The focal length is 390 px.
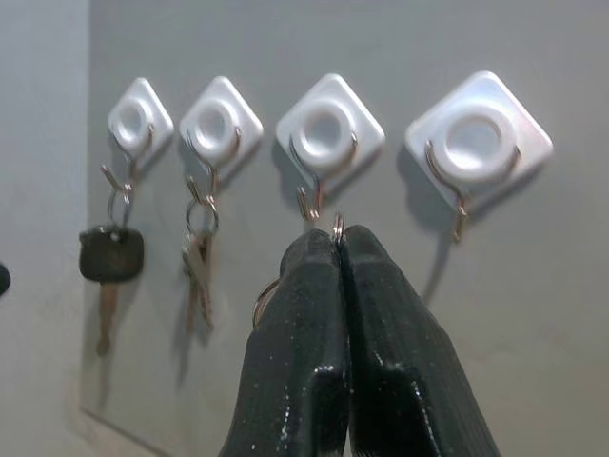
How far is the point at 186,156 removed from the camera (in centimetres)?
21.1

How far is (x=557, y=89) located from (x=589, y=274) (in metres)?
0.066

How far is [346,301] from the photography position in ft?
0.238

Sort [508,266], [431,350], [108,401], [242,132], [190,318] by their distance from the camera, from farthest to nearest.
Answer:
[108,401] > [190,318] > [242,132] > [508,266] > [431,350]

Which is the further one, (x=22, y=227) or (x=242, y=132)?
(x=22, y=227)

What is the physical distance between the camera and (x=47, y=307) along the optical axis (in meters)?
0.285

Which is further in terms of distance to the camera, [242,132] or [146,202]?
[146,202]

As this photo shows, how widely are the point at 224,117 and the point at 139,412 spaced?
191 mm

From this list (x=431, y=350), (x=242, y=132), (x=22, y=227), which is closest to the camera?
(x=431, y=350)

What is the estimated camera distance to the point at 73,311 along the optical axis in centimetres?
26.9

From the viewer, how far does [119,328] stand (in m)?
0.246

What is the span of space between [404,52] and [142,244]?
0.575ft

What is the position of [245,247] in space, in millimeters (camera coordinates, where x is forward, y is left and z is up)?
(196, 29, -13)

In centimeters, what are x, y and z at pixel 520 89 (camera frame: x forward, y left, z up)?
(13.9, -7.9, 4.9)

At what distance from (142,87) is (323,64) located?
11.3cm

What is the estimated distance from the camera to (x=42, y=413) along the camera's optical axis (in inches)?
11.52

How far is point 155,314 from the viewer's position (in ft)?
0.753

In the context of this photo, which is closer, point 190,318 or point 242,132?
point 242,132

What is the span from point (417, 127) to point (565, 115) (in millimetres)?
51

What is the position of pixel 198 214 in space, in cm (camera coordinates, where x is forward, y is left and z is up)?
(20.9, 5.7, 0.4)

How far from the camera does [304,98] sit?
0.177m

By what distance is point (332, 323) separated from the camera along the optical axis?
63mm

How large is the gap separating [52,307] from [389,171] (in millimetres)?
266
